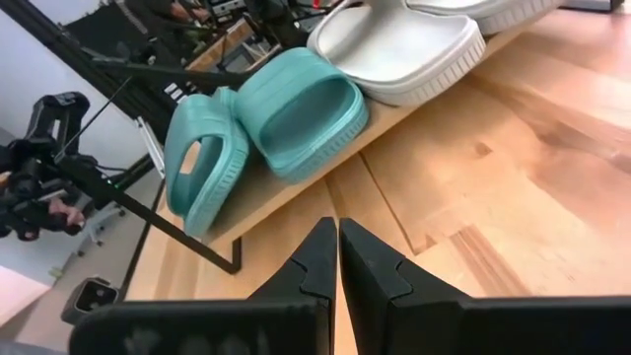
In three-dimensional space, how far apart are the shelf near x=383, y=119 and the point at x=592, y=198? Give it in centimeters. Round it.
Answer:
14 cm
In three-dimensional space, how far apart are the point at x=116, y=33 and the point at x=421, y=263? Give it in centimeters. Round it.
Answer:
216 cm
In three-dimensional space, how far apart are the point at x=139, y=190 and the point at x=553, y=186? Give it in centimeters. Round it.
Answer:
74 cm
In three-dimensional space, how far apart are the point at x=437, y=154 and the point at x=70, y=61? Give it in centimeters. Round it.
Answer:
69 cm
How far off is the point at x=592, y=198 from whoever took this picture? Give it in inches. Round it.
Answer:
7 in
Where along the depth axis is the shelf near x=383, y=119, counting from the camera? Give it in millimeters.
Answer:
252 mm
